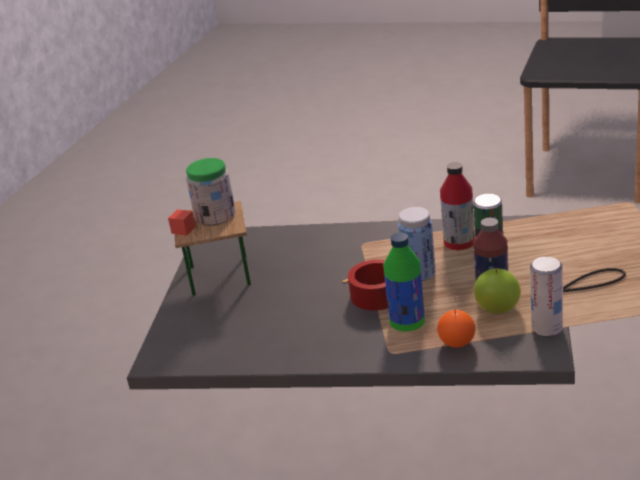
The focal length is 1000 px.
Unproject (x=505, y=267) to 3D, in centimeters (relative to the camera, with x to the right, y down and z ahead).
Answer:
(33.7, 5.0, 182.2)

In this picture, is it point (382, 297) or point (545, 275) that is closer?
point (545, 275)

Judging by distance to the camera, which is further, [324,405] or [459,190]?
[324,405]

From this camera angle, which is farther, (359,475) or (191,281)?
(359,475)

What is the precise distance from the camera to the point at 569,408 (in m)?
2.659

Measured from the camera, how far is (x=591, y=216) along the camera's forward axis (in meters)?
2.039

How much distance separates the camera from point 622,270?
184.9cm

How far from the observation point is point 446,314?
5.613 ft

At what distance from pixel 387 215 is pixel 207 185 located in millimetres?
1840

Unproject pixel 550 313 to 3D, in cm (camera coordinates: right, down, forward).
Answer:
(38.8, 12.4, 168.5)

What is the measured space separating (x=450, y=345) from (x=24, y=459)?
1.536 m

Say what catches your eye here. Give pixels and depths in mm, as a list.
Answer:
- jar (210, 191): 1901 mm

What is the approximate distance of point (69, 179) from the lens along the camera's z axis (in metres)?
4.290

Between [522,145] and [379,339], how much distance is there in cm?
243.3

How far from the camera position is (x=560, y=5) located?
3.653m

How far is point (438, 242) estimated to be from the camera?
202.6 cm

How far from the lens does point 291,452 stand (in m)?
2.647

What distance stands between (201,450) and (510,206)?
152.9 cm
